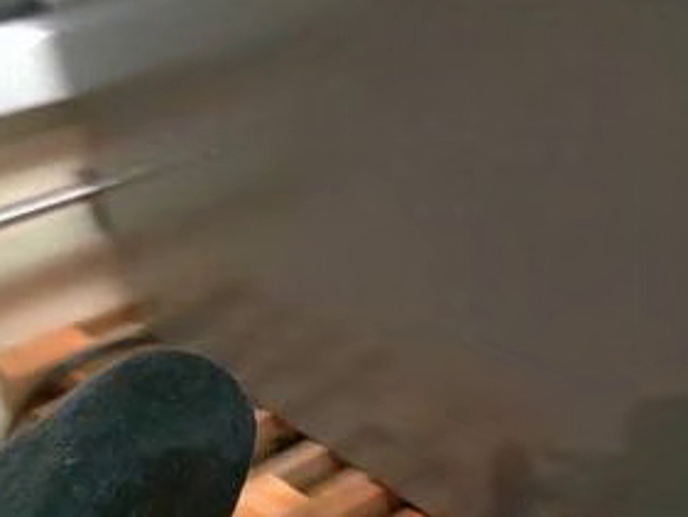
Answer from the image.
The point at (204, 459) from the point at (461, 501), distance (centimeters)? Answer in JSON. -> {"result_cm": 31.4}
Give the depth of the point at (20, 113) relative to the camera. (in centimeters) Answer in JSON. -> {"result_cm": 54.3}
how far the point at (664, 111) from the point at (20, 113)
(in centimeters) Answer in JSON. -> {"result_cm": 39.1}
What distance separates the point at (672, 23) from the camera (centimeters)? Answer in JSON. -> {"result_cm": 22.9}
Could you estimate how far the point at (165, 417) is from the camera (centimeters)? Answer in JSON. -> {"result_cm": 8.6}
Seen from the camera, which is farther off, the point at (664, 111) or the point at (204, 459)? Answer in JSON. -> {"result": "point at (664, 111)"}
Can you tell me whether the point at (461, 501) or the point at (260, 371) is closer to the camera? Answer in JSON. -> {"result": "point at (461, 501)"}
Please determine how far apart the point at (165, 417) and the point at (672, 23) are. (in centimeters) Answer in JSON. -> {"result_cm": 18.4}
